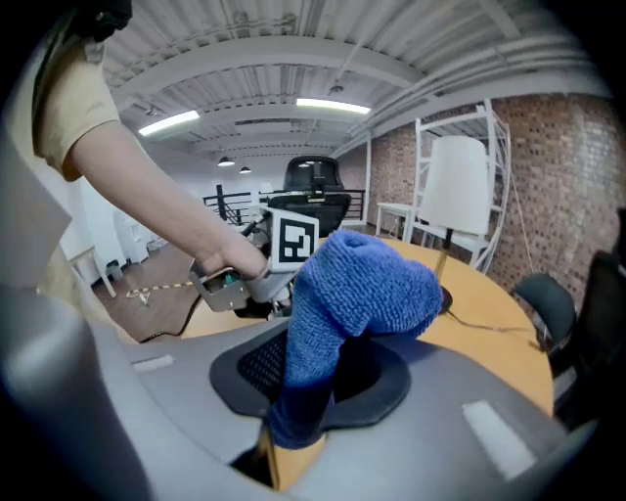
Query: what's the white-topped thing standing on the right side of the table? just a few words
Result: a table lamp
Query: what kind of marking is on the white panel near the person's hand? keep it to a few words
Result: black and white square marker
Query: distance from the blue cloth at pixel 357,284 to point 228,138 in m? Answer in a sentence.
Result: In the real scene, the blue cloth at pixel 357,284 and point 228,138 are separated by 5.68 m, point to point.
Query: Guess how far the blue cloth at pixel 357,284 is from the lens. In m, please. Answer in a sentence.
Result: Seen from the camera, the blue cloth at pixel 357,284 lies at a depth of 0.06 m.
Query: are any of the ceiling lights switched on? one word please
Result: yes
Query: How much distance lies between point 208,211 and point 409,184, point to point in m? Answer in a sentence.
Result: The direct distance between point 208,211 and point 409,184 works out to 3.33 m.
